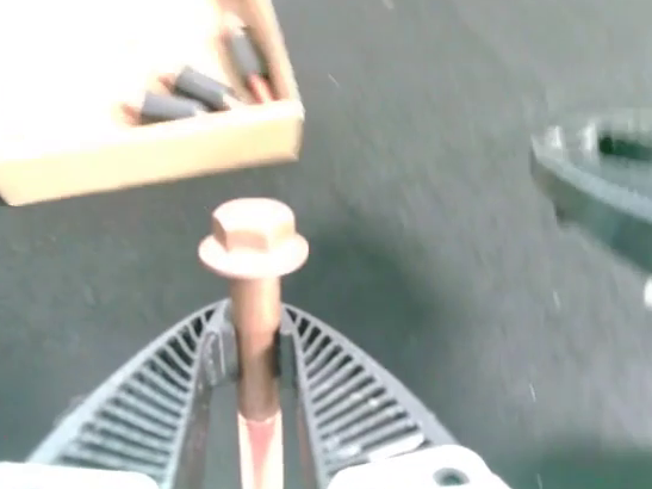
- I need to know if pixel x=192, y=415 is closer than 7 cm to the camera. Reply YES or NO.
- NO
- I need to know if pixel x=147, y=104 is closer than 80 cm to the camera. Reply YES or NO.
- YES
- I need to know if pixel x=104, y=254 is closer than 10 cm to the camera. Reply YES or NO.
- NO
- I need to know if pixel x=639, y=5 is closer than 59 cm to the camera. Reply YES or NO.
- YES
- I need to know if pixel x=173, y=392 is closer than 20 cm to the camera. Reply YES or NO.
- YES
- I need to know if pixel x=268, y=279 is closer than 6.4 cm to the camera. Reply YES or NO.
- NO
